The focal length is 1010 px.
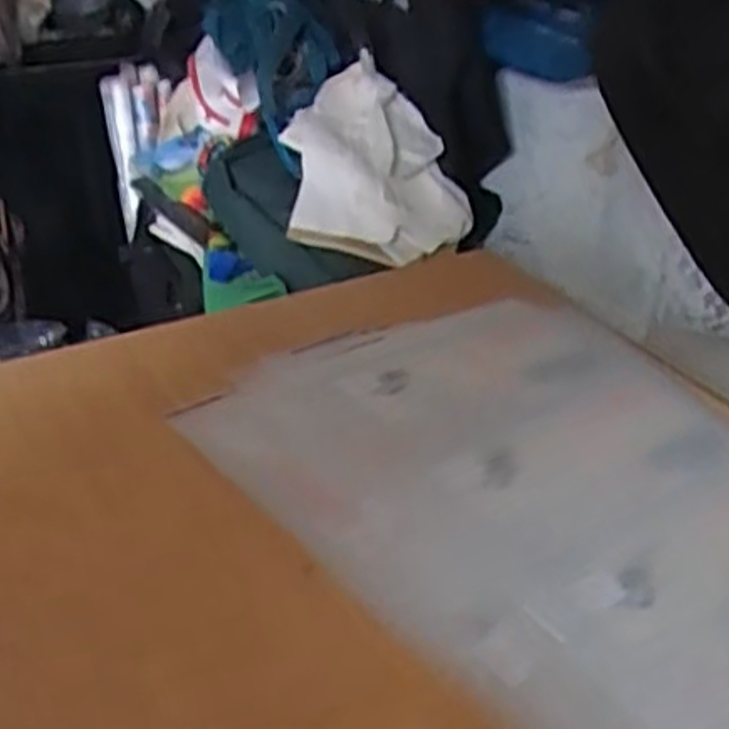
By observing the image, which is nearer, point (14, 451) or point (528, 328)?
point (14, 451)

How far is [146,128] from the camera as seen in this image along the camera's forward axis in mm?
1748

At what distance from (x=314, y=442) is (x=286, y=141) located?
0.815 metres

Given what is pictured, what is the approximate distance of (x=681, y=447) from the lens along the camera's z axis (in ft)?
2.096

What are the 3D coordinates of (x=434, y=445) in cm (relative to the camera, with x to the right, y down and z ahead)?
(4.3, 5.0, 61.7)

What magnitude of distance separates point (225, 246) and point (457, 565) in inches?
39.92

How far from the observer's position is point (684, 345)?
1092 millimetres

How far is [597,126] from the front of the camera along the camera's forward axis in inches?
46.99

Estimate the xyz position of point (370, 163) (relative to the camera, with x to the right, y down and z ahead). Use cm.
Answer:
(0.8, -27.2, 135.3)

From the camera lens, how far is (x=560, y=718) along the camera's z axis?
1.510 ft

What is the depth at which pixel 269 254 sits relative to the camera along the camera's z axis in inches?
54.92

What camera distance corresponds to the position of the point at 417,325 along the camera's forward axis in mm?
752

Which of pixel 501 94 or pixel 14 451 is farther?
pixel 501 94

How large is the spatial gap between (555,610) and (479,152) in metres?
1.010

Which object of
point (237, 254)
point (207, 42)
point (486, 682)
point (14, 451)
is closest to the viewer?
point (486, 682)

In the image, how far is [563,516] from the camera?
572 millimetres

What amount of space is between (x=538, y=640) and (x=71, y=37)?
146.3cm

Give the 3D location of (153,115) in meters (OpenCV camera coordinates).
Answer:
(-0.367, -0.434, 1.739)

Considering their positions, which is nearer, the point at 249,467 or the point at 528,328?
the point at 249,467

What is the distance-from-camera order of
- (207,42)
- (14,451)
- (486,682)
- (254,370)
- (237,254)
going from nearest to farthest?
(486,682)
(14,451)
(254,370)
(237,254)
(207,42)

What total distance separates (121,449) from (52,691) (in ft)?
0.504

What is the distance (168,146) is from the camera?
1.658 m

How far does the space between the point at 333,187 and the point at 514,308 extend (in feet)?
2.035
